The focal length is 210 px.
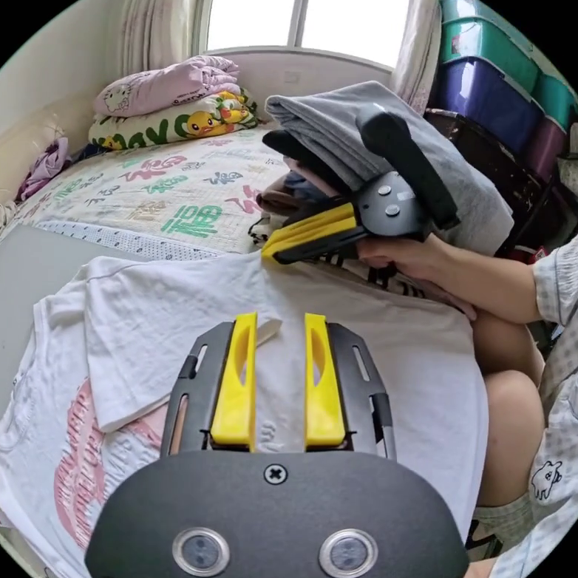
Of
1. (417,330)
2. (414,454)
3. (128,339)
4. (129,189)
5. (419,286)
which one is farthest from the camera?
(129,189)

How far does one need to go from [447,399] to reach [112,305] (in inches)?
16.58

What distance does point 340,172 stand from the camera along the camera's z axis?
0.824ft

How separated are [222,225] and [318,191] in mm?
174

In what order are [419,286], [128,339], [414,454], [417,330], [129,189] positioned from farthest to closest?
[129,189], [419,286], [417,330], [128,339], [414,454]

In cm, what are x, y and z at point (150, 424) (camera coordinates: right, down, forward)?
(-12.7, 12.0, 13.6)

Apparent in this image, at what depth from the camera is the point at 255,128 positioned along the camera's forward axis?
1.065 meters

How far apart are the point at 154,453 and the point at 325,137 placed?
0.393m

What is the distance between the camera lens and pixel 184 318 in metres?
0.205

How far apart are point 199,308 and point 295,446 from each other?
0.169 meters

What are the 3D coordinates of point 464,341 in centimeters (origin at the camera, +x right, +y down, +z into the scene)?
(26.1, 7.0, 23.5)

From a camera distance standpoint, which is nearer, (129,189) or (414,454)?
(414,454)

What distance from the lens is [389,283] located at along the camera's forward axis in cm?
30.2

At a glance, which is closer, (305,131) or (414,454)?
(414,454)

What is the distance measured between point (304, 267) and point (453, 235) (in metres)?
0.213

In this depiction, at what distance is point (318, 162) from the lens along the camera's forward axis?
0.857 feet

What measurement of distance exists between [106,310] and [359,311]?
12.40 inches

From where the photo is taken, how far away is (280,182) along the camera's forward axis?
1.090 ft

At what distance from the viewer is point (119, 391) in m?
0.147

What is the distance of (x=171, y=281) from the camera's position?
22.8 cm

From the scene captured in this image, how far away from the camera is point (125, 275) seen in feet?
0.727

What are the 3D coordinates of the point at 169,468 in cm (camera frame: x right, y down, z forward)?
(-3.3, 4.9, 3.7)
